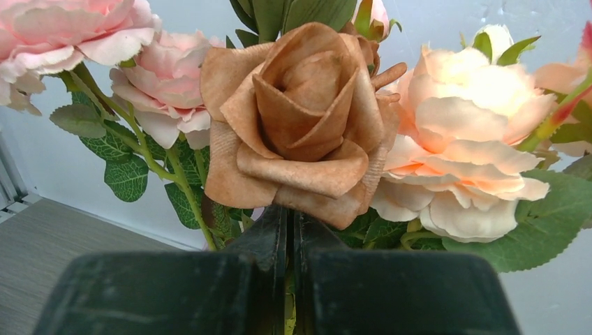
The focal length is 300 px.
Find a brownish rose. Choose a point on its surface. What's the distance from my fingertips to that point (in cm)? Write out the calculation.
Where the fingertips would meet: at (291, 202), depth: about 14.9 cm
Brownish rose: at (303, 118), depth: about 7.5 cm
Forward = object depth - fingertip depth = 7.5 - 14.9 = -7.4 cm
Right of the fingertips: about 0.4 cm
Down from the fingertips: about -2.9 cm
Distance = sqrt(forward^2 + right^2 + down^2) = sqrt((-7.4)^2 + 0.4^2 + (-2.9)^2) = 8.0 cm
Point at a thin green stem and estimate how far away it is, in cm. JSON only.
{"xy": [171, 153], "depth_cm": 16.0}
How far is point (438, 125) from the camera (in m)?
0.096
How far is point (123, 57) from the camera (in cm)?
11.2
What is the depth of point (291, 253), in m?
0.091
